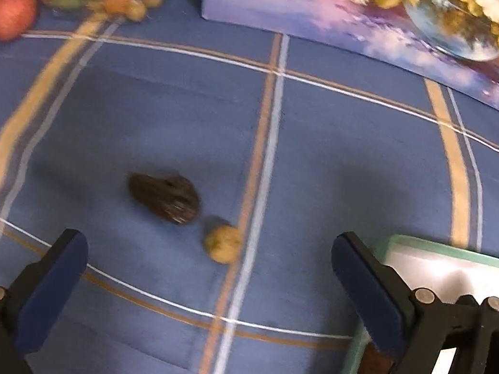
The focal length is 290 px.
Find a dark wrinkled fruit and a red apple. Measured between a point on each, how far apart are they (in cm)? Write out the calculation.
Dark wrinkled fruit: pixel (171, 198), depth: about 18.4 cm
Red apple: pixel (5, 7), depth: about 28.1 cm
Offset across the image: about 31.2 cm
Depth offset = 28.1 - 18.4 = 9.7 cm
Straight-line distance = sqrt(offset across the image^2 + depth offset^2) = sqrt(31.2^2 + 9.7^2) = 32.7 cm
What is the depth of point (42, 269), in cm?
7.5
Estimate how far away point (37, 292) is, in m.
0.066
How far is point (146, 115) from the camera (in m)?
0.249
